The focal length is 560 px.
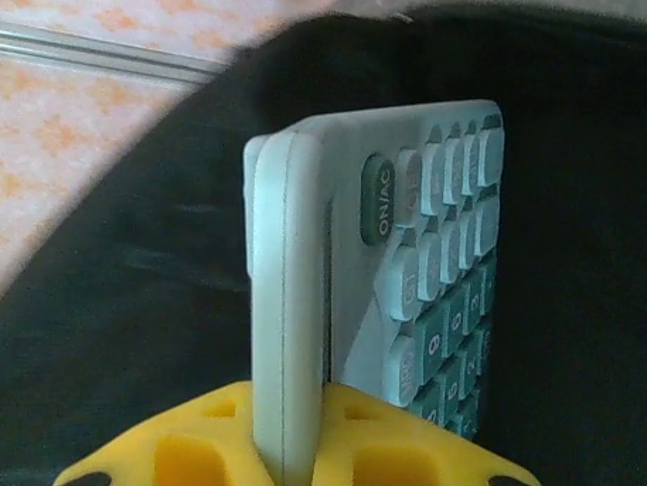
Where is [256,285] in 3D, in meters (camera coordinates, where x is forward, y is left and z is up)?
(0.069, 0.008, -0.005)

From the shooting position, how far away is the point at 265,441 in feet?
0.235

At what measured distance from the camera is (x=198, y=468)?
7.3 cm

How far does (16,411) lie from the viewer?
0.550 ft

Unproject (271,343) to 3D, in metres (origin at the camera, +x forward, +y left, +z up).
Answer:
(0.069, 0.007, -0.012)

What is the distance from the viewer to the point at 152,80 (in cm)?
77.8

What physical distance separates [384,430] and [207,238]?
0.127m

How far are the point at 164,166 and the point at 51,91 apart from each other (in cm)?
63.0

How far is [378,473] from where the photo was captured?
0.245 ft

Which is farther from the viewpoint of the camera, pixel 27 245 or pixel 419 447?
pixel 27 245

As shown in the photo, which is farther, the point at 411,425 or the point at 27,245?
the point at 27,245

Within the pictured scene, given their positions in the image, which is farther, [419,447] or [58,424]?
[58,424]

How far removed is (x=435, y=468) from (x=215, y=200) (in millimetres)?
141

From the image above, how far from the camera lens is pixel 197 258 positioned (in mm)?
189

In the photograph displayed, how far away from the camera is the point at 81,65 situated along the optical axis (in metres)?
0.728

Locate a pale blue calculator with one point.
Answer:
(399, 281)

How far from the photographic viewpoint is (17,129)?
688 mm

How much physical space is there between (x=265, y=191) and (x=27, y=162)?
0.735m
